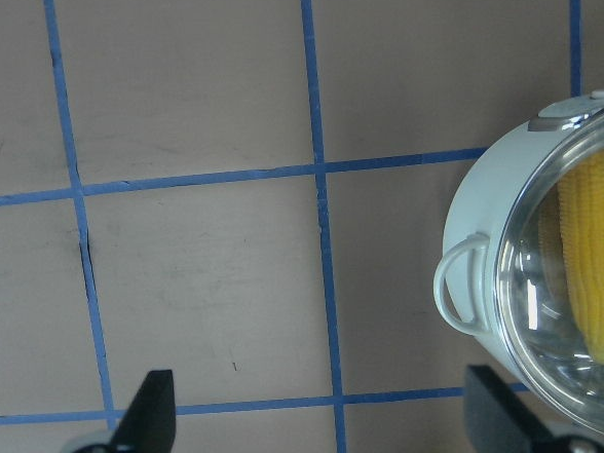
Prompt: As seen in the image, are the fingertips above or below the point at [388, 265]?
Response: below

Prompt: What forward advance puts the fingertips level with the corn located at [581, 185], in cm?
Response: roughly 20.5 centimetres

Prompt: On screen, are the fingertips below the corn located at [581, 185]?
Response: yes

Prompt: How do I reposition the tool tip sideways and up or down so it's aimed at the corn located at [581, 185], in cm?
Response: 21.8 centimetres to the right, 5.3 centimetres up

